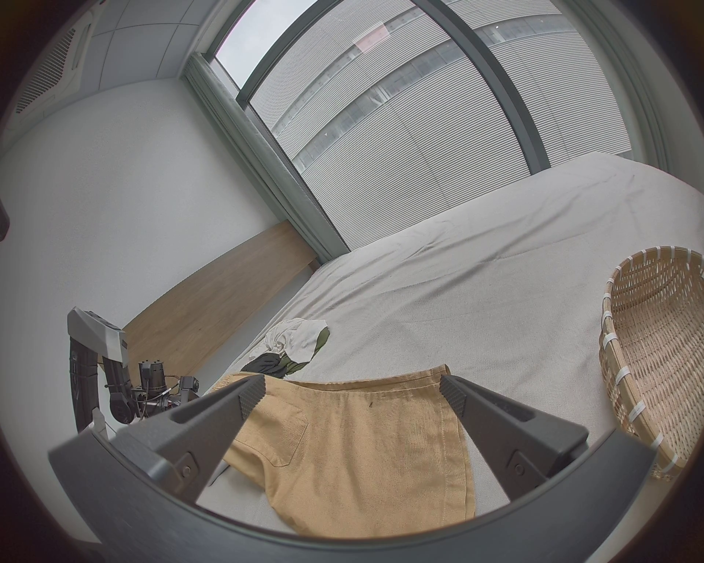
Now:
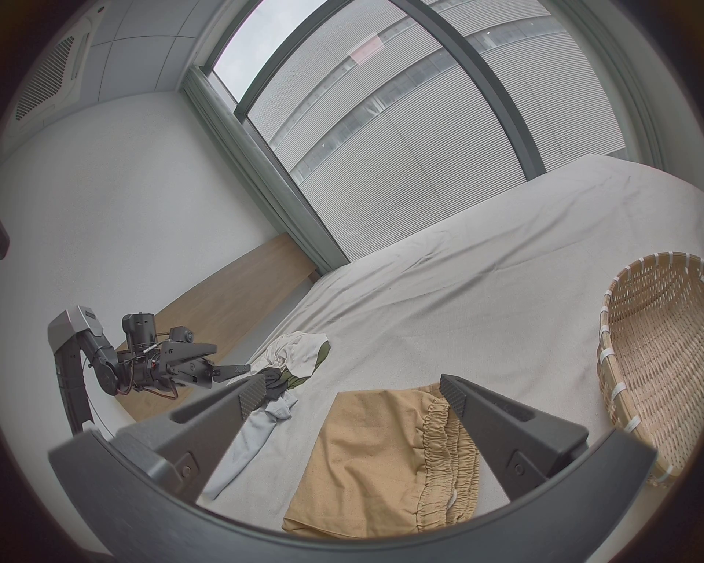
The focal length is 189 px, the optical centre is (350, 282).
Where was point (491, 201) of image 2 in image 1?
[494, 193]
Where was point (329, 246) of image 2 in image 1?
[330, 234]
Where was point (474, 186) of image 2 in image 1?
[478, 177]
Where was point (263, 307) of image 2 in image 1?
[262, 294]
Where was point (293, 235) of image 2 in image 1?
[294, 222]
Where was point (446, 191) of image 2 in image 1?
[449, 182]
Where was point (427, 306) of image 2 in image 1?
[428, 293]
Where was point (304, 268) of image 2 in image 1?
[304, 256]
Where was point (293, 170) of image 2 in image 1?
[295, 158]
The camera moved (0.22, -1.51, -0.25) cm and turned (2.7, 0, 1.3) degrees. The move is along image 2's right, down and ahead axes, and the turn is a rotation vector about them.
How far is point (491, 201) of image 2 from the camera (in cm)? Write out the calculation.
In image 1: (494, 193)
Lens distortion: too large to triangulate
Estimated depth ≈ 73.4 cm
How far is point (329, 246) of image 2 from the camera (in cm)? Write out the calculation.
In image 1: (330, 234)
Lens distortion: small
Corrected for the turn = (330, 234) rotated by (-2.7, 0, -1.3) degrees = (329, 244)
Parallax in y = 244 − 246 = -2 px, too small to triangulate
Estimated depth ≈ 139.0 cm
